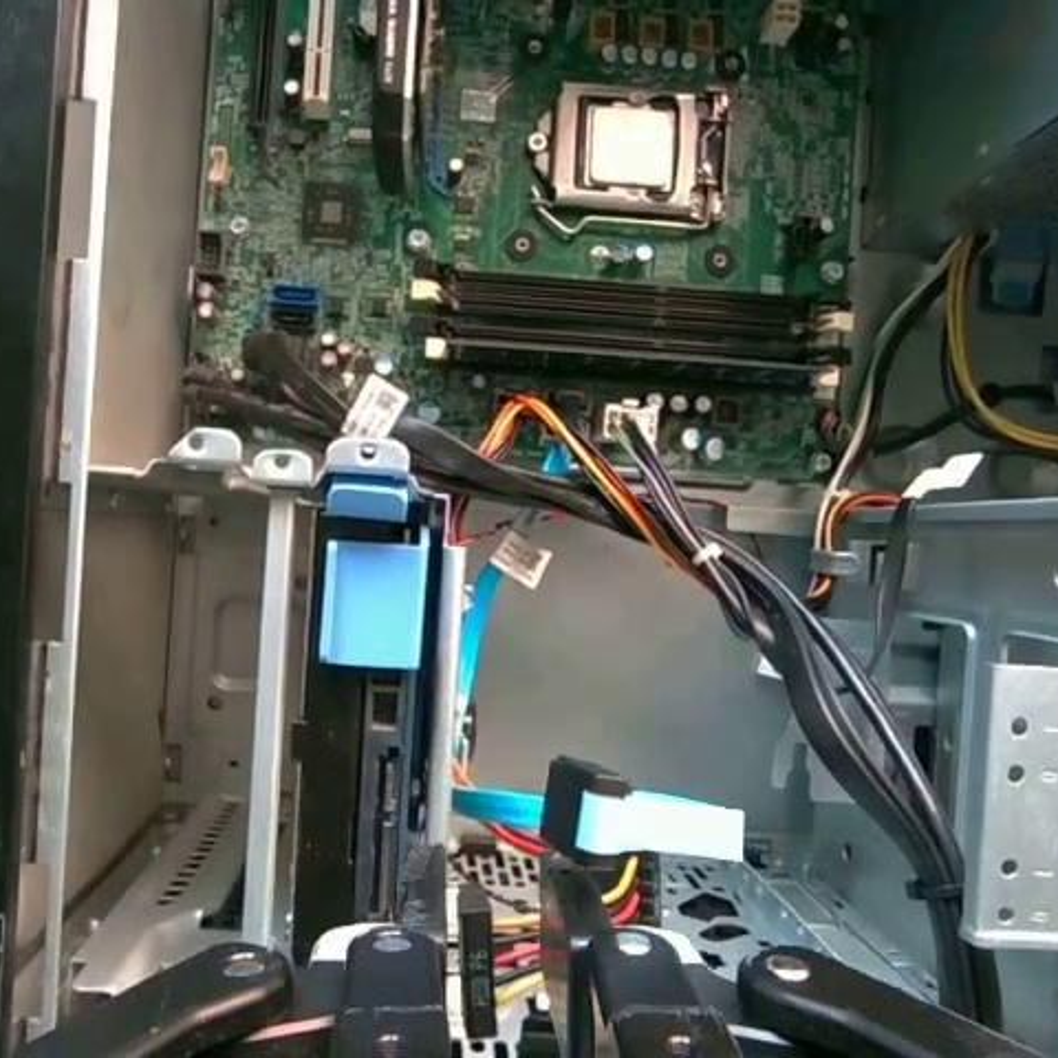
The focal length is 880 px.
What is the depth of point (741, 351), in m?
0.321
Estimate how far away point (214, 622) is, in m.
0.336
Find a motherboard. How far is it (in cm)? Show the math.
Pixel: (578, 203)
Edges: (202, 215), (849, 243)
Size in pixels = sqrt((849 - 202)^2 + (243 - 215)^2) = 648 px
True size ≈ 24.3 cm
Depth = focal length * true size / size in pixels = 880 * 24.3 / 648 = 33.0 cm
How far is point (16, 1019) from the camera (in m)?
0.171
